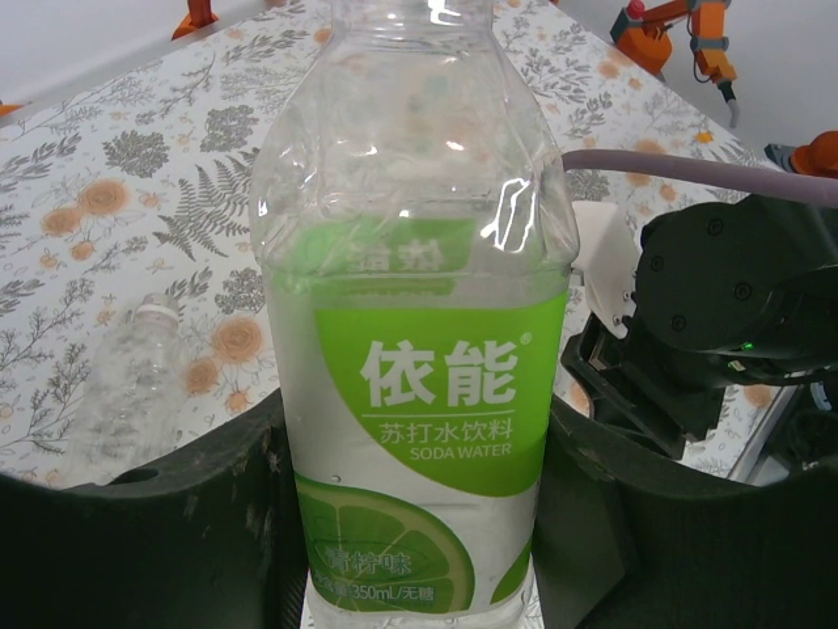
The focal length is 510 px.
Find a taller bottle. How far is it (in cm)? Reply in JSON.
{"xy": [417, 241], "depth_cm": 7.9}
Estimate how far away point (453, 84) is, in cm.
8.5
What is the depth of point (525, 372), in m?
0.087
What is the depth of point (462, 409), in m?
0.087
